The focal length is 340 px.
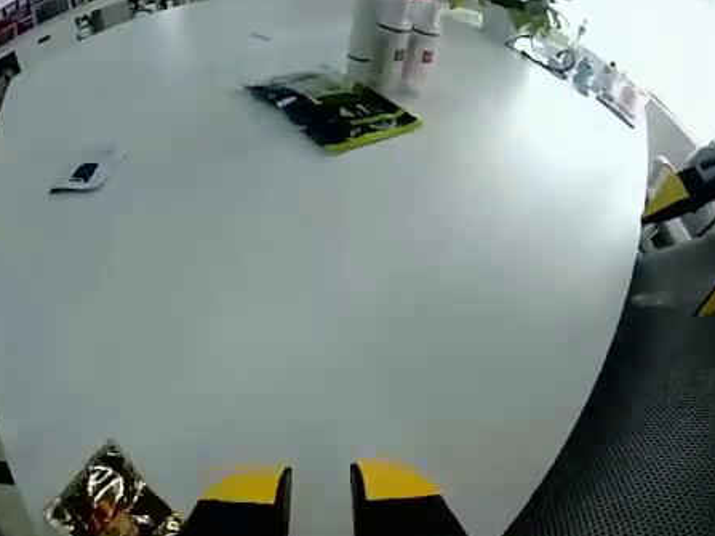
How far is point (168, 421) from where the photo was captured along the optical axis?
123mm

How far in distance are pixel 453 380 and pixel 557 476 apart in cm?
9.1

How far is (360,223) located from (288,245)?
4.9 centimetres

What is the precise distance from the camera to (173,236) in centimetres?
18.2

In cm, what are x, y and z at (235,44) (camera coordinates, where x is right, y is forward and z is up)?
(-16.4, 40.0, 34.2)

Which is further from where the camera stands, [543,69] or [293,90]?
[543,69]

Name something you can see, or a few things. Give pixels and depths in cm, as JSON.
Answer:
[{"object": "green packet", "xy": [335, 109], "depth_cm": 28.9}, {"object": "skincare bottles", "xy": [399, 36], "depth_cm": 28.4}, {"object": "white bench", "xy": [267, 277], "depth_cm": 17.7}]

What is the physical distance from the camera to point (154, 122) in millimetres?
253

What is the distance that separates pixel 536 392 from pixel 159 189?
0.904ft

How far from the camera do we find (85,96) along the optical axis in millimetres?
288

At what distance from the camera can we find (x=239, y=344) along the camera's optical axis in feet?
0.499

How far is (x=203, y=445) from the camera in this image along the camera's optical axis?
0.121 metres

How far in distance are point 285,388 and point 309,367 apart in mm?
15

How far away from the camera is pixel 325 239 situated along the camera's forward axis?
200 mm

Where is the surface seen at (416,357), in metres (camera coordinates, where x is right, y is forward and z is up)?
(0.031, 0.166, -0.045)

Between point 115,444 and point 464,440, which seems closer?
point 115,444

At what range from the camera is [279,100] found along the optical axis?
28.6 cm

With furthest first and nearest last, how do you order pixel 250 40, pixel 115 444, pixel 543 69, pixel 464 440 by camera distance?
pixel 543 69 → pixel 250 40 → pixel 464 440 → pixel 115 444
